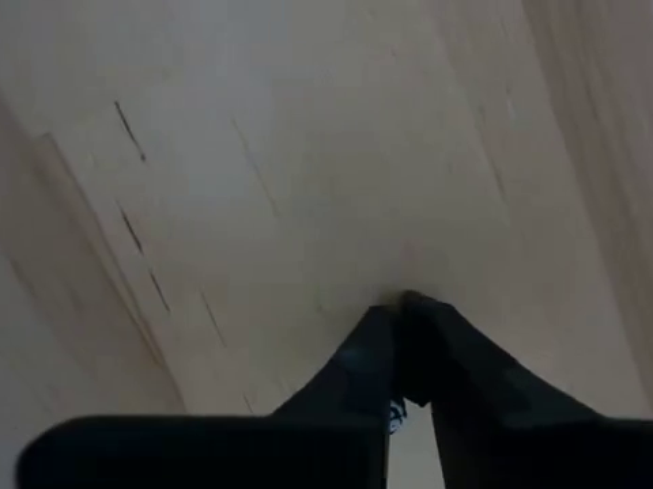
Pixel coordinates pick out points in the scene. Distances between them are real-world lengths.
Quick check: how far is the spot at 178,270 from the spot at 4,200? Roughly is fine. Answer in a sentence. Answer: The distance separating the spot at 178,270 and the spot at 4,200 is roughly 0.04 metres.
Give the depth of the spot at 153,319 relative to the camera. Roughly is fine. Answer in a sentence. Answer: From where the picture was taken, the spot at 153,319 is about 0.11 metres away.
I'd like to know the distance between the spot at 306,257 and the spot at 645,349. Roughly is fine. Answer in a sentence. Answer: The vector from the spot at 306,257 to the spot at 645,349 has a length of 0.09 metres.
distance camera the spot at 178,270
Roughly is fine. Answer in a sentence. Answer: From the viewpoint of this photo, the spot at 178,270 is 0.10 metres away.
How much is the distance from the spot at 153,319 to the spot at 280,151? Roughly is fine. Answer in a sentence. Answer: The straight-line distance between the spot at 153,319 and the spot at 280,151 is 0.05 metres.
